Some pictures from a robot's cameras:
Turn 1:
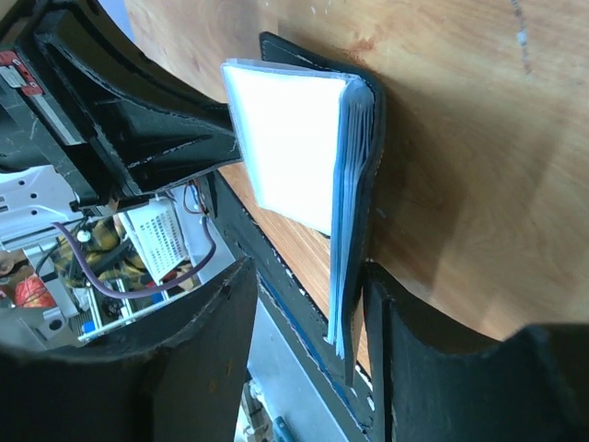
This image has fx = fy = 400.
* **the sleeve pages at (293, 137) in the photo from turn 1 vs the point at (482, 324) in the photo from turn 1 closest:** The point at (482, 324) in the photo from turn 1
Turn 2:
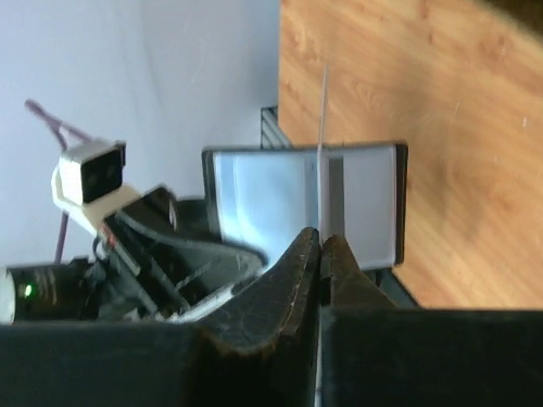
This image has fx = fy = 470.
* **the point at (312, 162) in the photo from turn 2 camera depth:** 34.3 centimetres
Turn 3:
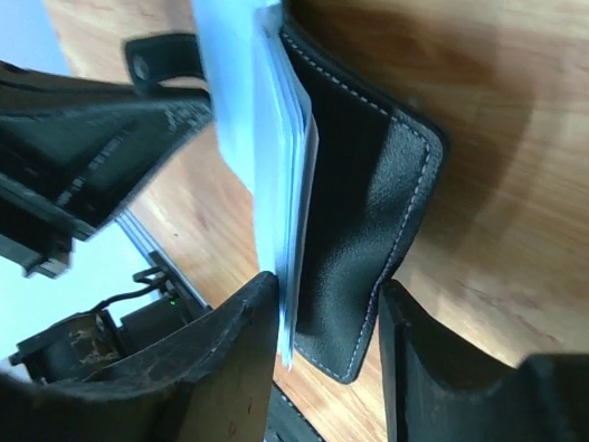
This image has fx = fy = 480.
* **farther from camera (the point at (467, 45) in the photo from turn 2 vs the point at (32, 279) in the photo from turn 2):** The point at (32, 279) in the photo from turn 2
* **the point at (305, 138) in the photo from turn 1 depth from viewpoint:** 17.6 centimetres
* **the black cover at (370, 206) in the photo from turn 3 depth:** 12.0 centimetres
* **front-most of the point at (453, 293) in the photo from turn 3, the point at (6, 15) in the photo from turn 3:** The point at (453, 293) in the photo from turn 3
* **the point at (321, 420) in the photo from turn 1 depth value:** 42.3 centimetres
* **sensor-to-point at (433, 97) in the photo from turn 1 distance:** 12.9 centimetres
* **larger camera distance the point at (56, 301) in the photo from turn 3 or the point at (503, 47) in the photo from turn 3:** The point at (56, 301) in the photo from turn 3
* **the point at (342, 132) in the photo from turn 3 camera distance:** 11.9 centimetres
